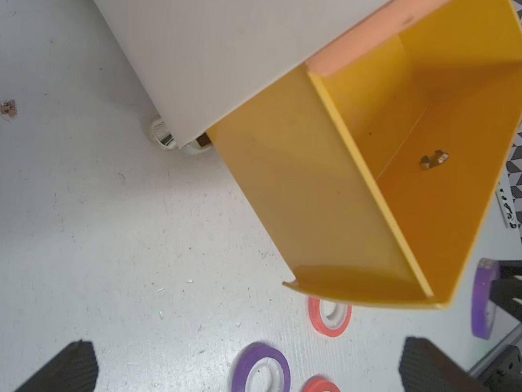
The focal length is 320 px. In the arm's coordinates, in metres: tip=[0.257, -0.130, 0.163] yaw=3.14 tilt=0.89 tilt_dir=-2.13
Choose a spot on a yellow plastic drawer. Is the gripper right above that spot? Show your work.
Yellow plastic drawer: pixel (372, 225)
Where the gripper would land: (109, 292)
Offset right in the picture ≈ 0.046 m
Offset up in the picture ≈ 0.033 m
Picture right, in the arm's axes = (cos(yaw), sin(yaw)) = (cos(3.14), sin(3.14)) = (-1.000, 0.002)
Picture up, in the arm's axes = (-sin(yaw), cos(yaw)) = (-0.002, -1.000)
Move = offset right × picture right + offset up × picture up = 0.046 × (-1.000, 0.002) + 0.033 × (-0.002, -1.000) = (-0.046, -0.033) m
Target = tip + move = (0.257, -0.130) + (-0.046, -0.033) = (0.211, -0.163) m
Distance to move = √((-0.046)² + (-0.033)²) = 0.057 m
Lined up (within 0.02 m)? 0.057 ≥ 0.02, so no
